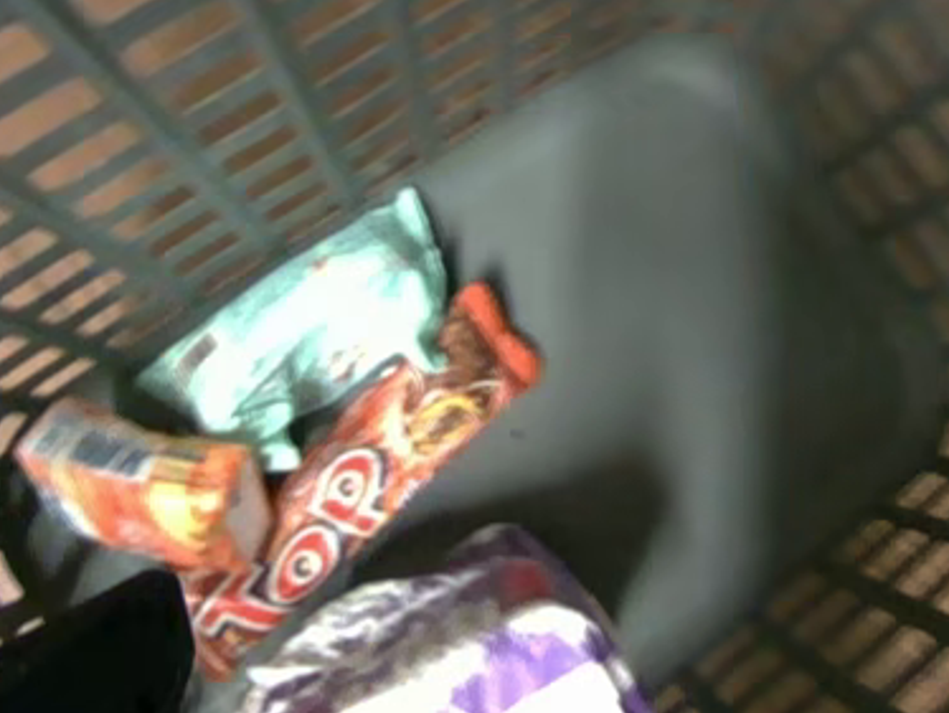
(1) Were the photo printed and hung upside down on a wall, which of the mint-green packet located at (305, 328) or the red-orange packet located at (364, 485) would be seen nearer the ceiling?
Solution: The red-orange packet.
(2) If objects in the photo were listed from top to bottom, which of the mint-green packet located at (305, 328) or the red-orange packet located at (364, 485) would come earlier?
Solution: The mint-green packet.
